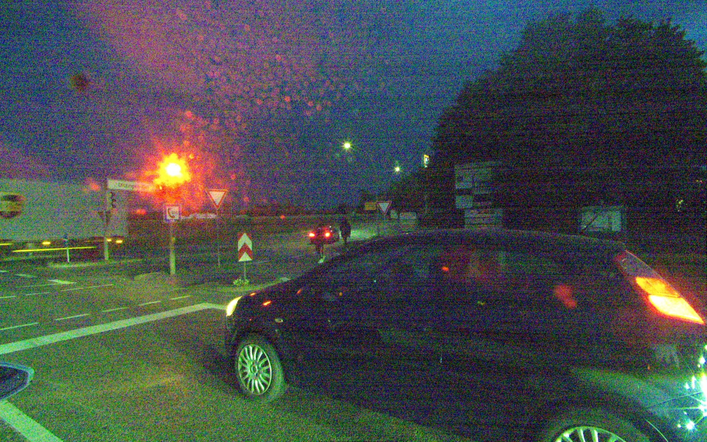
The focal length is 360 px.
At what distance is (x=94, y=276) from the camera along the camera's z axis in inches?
482

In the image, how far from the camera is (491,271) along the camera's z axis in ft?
7.61

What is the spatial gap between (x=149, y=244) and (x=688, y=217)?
148 feet

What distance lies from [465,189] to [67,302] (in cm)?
2732

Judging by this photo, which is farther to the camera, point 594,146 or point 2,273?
point 594,146

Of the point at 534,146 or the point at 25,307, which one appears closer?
the point at 25,307

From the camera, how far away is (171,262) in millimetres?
16822

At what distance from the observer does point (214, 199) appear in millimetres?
13569

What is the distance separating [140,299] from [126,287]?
7.54 ft

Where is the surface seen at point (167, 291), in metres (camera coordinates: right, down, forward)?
(-4.68, 1.53, 9.08)

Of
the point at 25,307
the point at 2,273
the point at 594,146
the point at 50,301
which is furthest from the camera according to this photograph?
the point at 594,146

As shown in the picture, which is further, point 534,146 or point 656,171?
point 534,146

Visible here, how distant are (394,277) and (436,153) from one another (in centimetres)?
2373

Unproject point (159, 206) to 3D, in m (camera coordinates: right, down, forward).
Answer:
(-6.27, -0.64, 11.66)

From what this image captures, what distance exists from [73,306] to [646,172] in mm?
25013

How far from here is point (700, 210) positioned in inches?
1110

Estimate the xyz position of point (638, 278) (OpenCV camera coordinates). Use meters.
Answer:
(1.53, 0.26, 1.95)

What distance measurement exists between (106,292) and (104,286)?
1103mm

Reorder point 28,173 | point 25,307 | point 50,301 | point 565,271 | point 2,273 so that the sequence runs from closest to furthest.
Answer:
point 565,271 < point 25,307 < point 50,301 < point 2,273 < point 28,173

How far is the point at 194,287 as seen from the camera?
954 centimetres

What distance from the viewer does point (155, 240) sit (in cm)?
3214

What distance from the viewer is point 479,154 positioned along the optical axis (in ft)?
82.3

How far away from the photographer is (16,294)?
28.4 feet
